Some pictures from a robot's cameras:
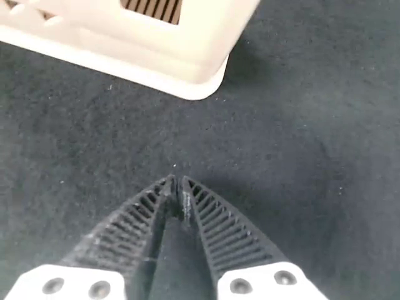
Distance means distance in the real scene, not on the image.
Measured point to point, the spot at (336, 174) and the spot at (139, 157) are 4.4 inches apart.
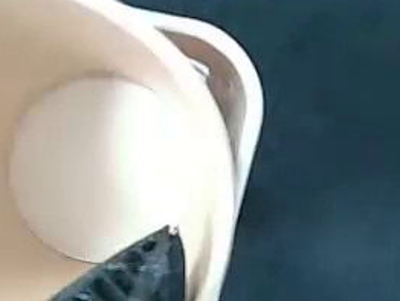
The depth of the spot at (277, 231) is 11.6 inches.
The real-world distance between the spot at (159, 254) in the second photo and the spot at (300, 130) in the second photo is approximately 6.9 inches.
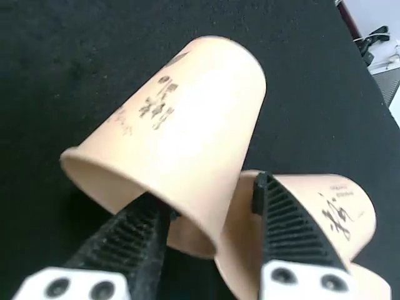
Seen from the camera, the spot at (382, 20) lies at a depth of 50.9 inches.
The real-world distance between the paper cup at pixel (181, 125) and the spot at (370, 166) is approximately 10.5 inches.
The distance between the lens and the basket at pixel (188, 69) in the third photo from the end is 5.2 inches.
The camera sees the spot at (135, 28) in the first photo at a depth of 4.3 inches.
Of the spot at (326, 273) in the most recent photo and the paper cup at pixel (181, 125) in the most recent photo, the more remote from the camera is the paper cup at pixel (181, 125) in the most recent photo.
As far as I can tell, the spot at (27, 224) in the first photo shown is 5.2 inches from the camera.
